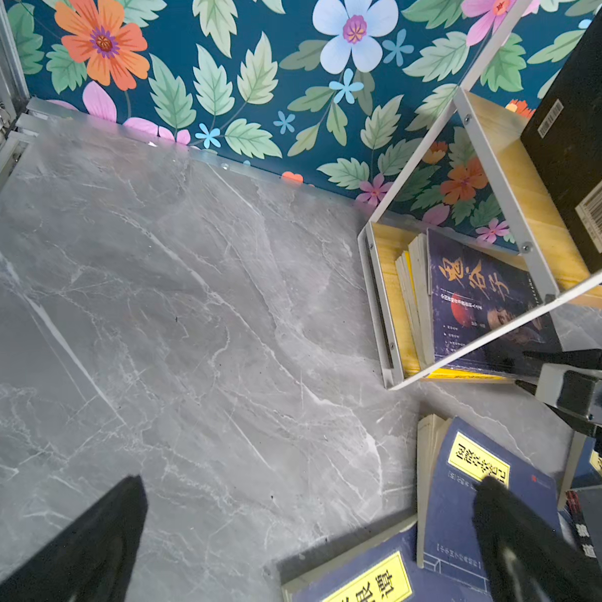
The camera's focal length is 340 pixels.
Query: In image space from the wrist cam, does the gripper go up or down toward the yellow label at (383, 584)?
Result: down
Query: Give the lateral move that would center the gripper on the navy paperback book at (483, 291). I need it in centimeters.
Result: right by 21.5 cm
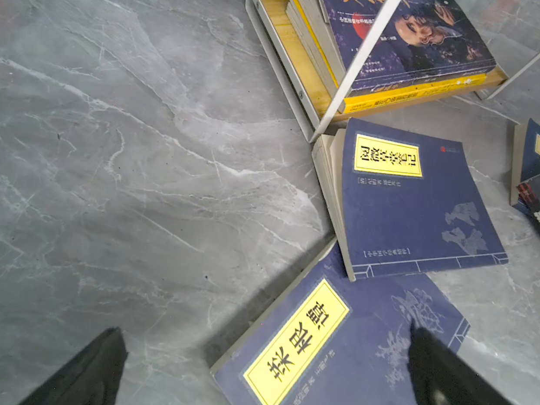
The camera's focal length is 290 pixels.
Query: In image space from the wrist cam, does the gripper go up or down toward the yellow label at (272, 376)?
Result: down
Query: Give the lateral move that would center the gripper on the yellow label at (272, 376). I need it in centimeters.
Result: right by 0.4 cm
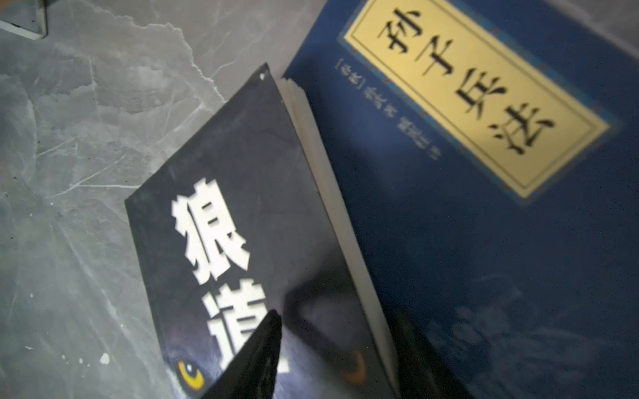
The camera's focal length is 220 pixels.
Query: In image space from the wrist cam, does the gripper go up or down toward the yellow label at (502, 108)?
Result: up
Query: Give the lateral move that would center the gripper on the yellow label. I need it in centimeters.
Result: right by 6.0 cm
